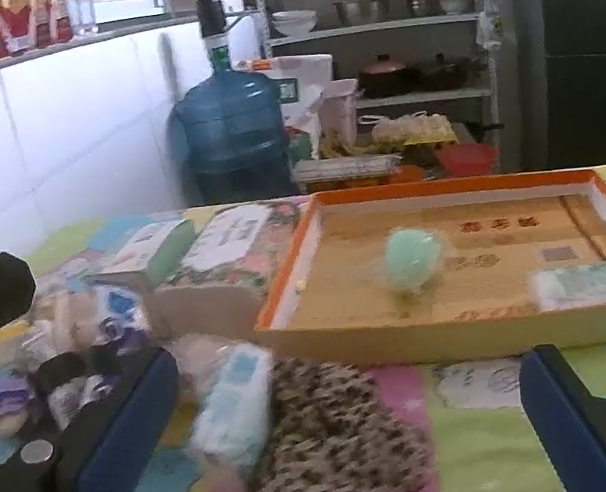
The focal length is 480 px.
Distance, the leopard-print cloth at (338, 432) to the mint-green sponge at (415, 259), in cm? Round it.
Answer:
15 cm
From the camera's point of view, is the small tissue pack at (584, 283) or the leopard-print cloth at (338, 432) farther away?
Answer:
the small tissue pack
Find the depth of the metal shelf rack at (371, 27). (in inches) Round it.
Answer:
75 in
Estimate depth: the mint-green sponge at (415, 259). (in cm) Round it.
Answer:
34 cm
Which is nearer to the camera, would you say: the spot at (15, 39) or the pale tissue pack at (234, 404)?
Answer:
the pale tissue pack at (234, 404)
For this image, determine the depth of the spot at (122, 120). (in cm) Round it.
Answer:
91 cm
